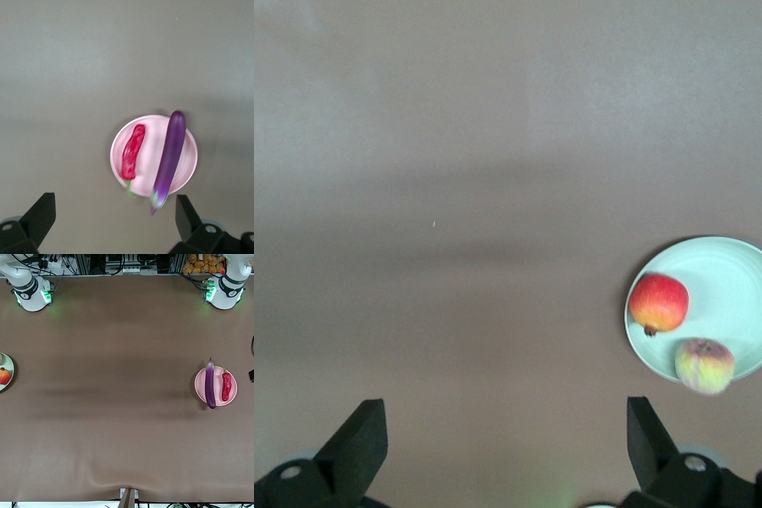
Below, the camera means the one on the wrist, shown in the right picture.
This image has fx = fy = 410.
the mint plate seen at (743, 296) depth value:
22 inches
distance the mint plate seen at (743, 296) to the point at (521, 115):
16 inches
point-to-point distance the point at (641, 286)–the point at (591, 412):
10 inches
